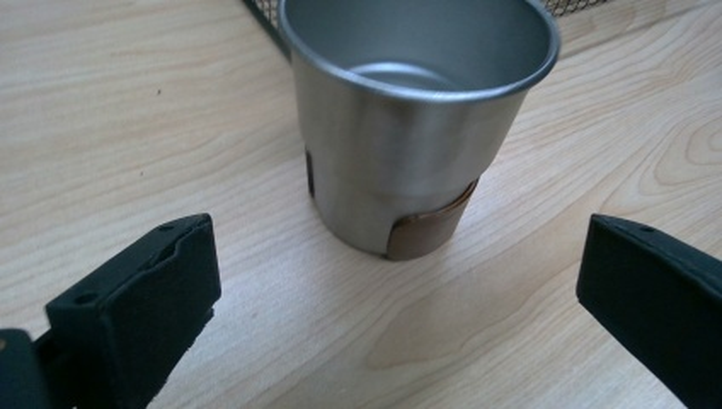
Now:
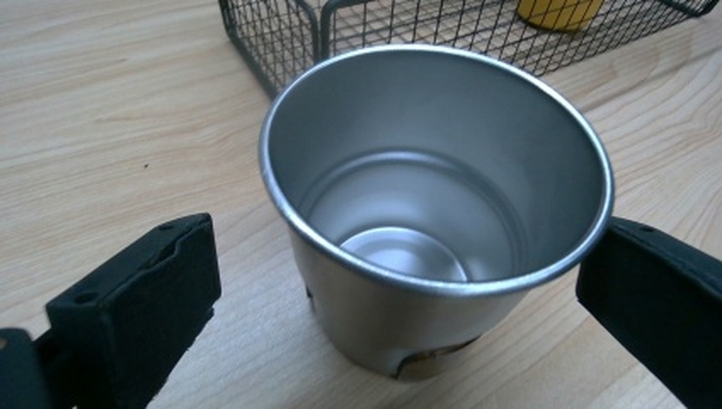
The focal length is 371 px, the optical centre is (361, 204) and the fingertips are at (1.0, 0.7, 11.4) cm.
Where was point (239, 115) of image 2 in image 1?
[244, 52]
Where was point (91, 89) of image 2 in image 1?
[103, 27]
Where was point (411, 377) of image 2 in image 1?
[400, 255]
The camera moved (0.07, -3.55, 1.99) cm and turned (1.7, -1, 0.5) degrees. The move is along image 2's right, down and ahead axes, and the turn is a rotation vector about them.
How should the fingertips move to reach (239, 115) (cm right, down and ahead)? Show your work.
Same point in image 1: (244, 52)
Lens distortion: small
With the camera's turn undone = (244, 52) rotated by (-1.7, 1, -0.5) degrees = (251, 66)
Disparity in y = 66 − 115 = -49 px
Pixels from centre = 66 − 204 = -138 px
Depth = (focal length × move down − pixels from centre × move ahead) / disparity = (371 × (-3.55) − (-138) × 1.99) / (-49) = (-1317.05 − (-274.62)) / (-49) = -1042.43 / (-49) = 21.3 cm
Right of the camera = (x − centre x) × depth / focal length = (239 − 361) × 21.3 / 371 = -7.0 cm
Down from the camera = (y − centre y) × depth / focal length = (115 − 204) × 21.3 / 371 = -5.1 cm
From the fingertips = (right, down, depth) − fingertips = (-7.0, -5.1, 21.3) − (1.0, 0.7, 11.4) = (-8.0, -5.8, 9.9) cm
Would the fingertips close on that exact spot? no
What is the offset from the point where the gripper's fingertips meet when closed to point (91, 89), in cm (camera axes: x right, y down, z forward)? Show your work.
Same point in image 1: (103, 27)
Lens distortion: small
With the camera's turn undone = (103, 27) rotated by (-1.7, 1, -0.5) degrees = (114, 44)
Disparity in y = 44 − 89 = -45 px
Pixels from centre = 44 − 204 = -160 px
Depth = (focal length × move down − pixels from centre × move ahead) / disparity = (371 × (-3.55) − (-160) × 1.99) / (-45) = (-1317.05 − (-318.4)) / (-45) = -998.65 / (-45) = 22.2 cm
Right of the camera ≈ -16.4 cm
Down from the camera ≈ -7.0 cm
From the fingertips = (right, down, depth) − fingertips = (-16.4, -7.0, 22.2) − (1.0, 0.7, 11.4) = (-17.4, -7.7, 10.8) cm
Would the fingertips close on that exact spot? no
